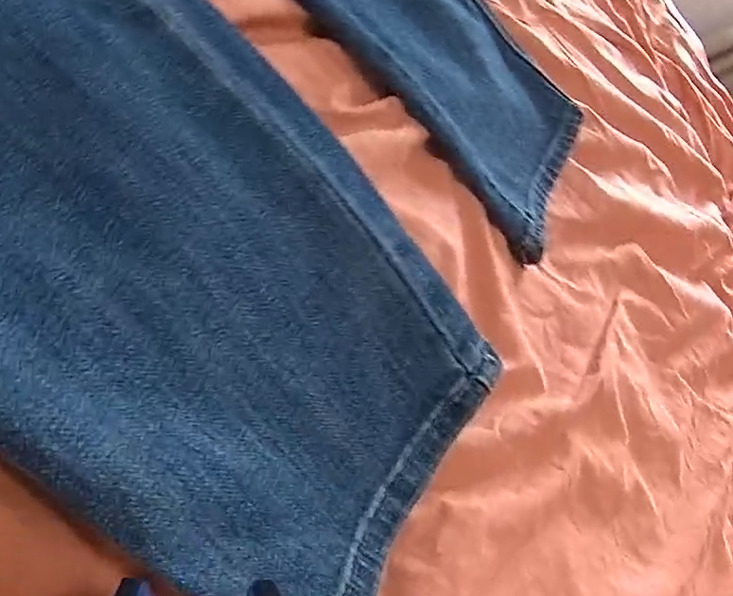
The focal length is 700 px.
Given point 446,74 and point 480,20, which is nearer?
point 446,74

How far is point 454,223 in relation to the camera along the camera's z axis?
1.163 ft

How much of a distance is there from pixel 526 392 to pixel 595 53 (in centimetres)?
38.5

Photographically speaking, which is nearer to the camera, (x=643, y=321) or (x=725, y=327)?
(x=643, y=321)

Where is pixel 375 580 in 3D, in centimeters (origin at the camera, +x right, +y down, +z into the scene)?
(0.6, 10.1, 24.2)

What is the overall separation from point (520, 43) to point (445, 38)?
0.12 meters

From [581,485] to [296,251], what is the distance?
20.3cm

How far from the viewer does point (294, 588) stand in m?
0.21

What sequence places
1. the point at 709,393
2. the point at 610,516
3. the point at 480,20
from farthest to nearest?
the point at 709,393
the point at 480,20
the point at 610,516

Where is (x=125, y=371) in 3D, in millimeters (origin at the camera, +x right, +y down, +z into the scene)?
(-73, 21, 204)

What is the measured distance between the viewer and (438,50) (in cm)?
39.7

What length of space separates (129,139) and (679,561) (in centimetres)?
40.5

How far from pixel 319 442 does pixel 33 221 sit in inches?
4.92

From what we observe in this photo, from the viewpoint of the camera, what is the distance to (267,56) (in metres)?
0.30

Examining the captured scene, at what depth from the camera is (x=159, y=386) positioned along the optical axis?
0.690 feet

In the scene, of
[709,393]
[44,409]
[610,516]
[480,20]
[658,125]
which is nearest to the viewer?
[44,409]

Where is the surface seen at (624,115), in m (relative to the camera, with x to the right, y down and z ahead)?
(0.227, -0.162, 0.571)

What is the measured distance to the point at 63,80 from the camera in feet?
0.72

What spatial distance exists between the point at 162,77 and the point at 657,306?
0.38 meters

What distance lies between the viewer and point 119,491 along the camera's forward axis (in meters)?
0.18

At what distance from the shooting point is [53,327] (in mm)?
192

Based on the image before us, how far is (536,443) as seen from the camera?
338 millimetres
